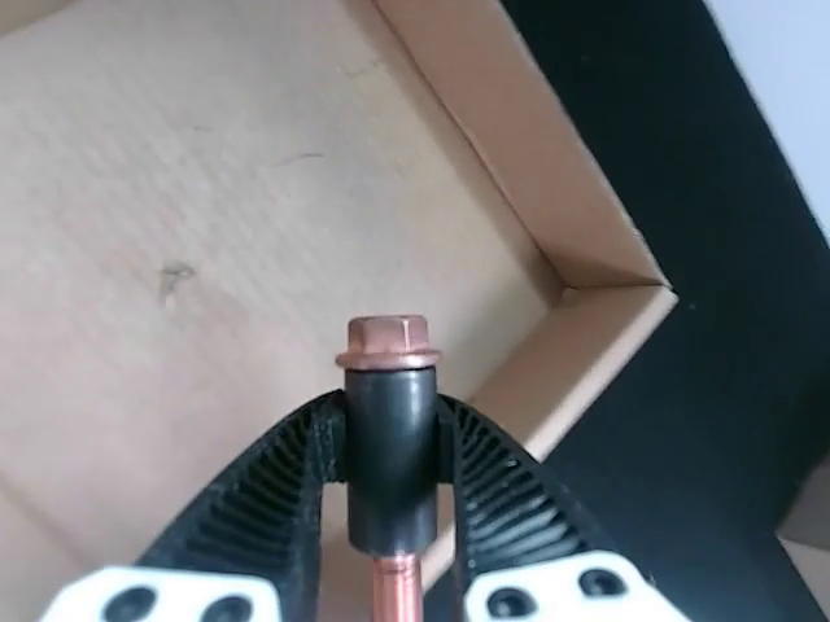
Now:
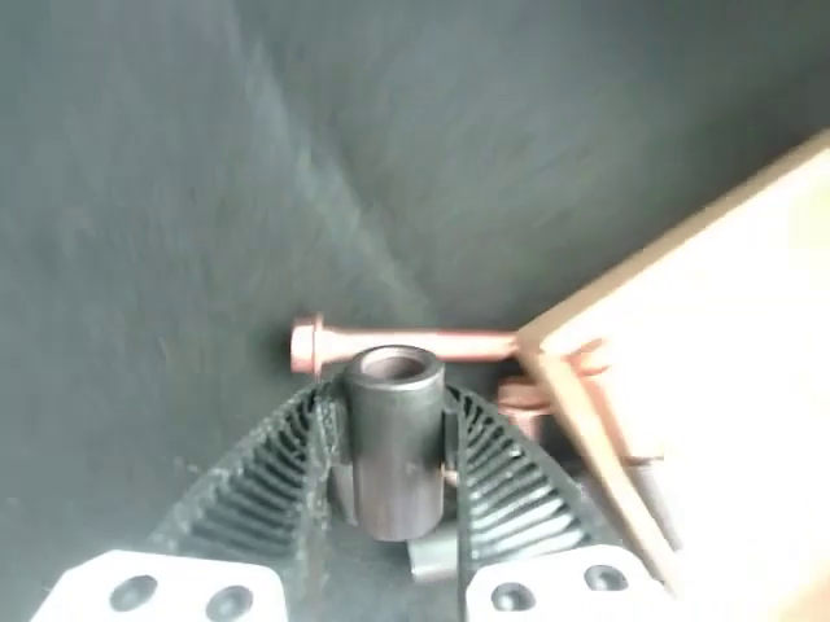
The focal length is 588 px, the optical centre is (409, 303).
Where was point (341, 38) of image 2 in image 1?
out of view
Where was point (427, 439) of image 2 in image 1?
moved
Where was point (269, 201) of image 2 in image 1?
out of view
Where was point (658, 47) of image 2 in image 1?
out of view
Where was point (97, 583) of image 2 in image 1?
on the gripper
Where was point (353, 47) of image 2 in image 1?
out of view
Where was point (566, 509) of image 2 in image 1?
on the gripper
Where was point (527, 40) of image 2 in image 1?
out of view
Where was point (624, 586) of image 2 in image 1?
on the gripper
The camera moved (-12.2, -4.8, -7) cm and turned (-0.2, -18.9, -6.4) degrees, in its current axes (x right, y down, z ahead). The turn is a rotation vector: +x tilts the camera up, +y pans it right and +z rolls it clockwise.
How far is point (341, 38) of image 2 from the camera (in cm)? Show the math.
In image 1: out of view, so can't triangulate
Estimated depth ≈ 22.8 cm
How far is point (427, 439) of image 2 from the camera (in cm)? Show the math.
In image 1: it moved, so can't triangulate
Estimated depth ≈ 12.3 cm
